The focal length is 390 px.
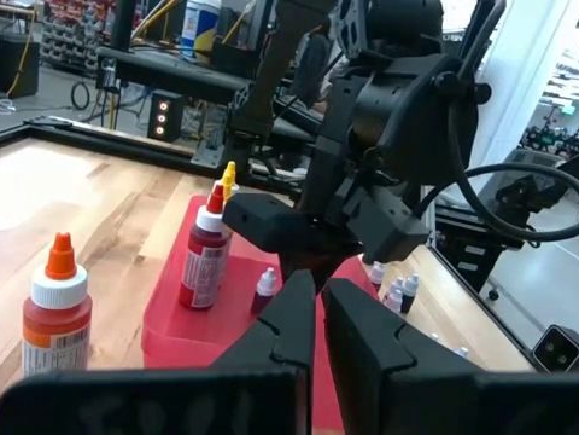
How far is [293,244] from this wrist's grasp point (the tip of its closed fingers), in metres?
0.212

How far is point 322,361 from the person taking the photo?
0.304 meters

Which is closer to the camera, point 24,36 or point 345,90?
point 345,90

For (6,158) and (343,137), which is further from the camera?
(6,158)

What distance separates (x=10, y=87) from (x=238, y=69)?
3.578 meters

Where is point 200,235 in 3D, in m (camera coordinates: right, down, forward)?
(-0.080, 0.016, 0.350)

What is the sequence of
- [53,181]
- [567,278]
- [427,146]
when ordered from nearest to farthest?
1. [427,146]
2. [53,181]
3. [567,278]

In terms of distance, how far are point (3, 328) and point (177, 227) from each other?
25.9cm

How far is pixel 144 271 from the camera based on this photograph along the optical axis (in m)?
0.426

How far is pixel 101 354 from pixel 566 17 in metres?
4.235

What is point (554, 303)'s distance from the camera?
2.704 meters

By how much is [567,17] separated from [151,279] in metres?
4.147

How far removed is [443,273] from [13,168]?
67.3 centimetres

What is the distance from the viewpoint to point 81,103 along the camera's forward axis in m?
4.110

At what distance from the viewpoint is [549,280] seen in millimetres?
2996

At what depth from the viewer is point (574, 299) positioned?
2.832m

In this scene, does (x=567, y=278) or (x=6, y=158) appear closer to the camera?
(x=6, y=158)

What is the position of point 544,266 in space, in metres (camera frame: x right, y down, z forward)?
(2.121, 0.406, 3.224)

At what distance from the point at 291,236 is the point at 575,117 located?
15.989 feet

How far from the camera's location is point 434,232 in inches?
33.97

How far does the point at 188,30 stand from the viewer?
135.0 cm

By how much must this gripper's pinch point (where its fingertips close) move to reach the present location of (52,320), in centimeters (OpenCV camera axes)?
(-14.0, 3.7, 10.2)

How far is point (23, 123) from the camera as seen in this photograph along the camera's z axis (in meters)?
0.689

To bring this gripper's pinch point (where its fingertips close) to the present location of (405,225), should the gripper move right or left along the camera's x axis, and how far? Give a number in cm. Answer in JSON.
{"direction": "right", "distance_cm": 7.3}

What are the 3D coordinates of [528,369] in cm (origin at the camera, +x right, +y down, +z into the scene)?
(28.6, 18.1, 46.1)

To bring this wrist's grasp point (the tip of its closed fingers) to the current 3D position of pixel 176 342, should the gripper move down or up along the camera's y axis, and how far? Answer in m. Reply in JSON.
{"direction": "down", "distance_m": 0.065}

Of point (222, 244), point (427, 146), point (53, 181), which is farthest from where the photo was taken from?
point (53, 181)
